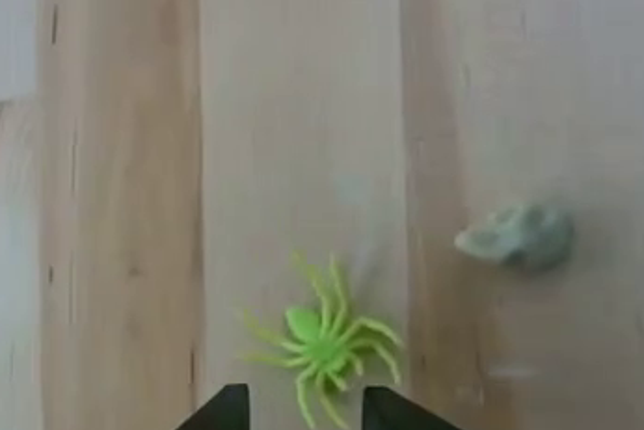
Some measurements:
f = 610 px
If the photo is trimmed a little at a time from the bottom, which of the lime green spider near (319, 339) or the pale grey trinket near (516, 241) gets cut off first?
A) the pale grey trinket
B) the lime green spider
B)
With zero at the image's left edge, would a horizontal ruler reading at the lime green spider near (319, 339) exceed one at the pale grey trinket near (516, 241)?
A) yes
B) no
B)
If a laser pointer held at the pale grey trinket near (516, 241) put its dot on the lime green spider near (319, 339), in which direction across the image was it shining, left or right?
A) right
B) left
B)
